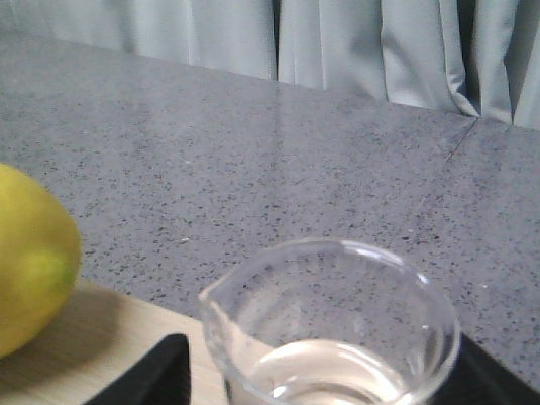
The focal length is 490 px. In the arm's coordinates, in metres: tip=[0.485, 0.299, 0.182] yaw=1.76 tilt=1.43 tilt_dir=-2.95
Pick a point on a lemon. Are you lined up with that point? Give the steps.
Lemon: pixel (35, 236)
Spot straight below the gripper: (321, 366)
Offset right in the image ≈ -0.078 m
Offset up in the image ≈ 0.033 m
Image right, in the arm's axes = (cos(yaw), sin(yaw)) = (cos(1.76), sin(1.76)) = (-0.188, 0.982)
Image up, in the arm's axes = (-sin(yaw), cos(yaw)) = (-0.982, -0.188)
Move = offset right × image right + offset up × image up = -0.078 × (-0.188, 0.982) + 0.033 × (-0.982, -0.188) = (-0.018, -0.083) m
New position = tip + move = (0.485, 0.299) + (-0.018, -0.083) = (0.467, 0.216) m
Distance to move = √((-0.018)² + (-0.083)²) = 0.085 m
Lined up (within 0.02 m)? 0.085 ≥ 0.02, so no
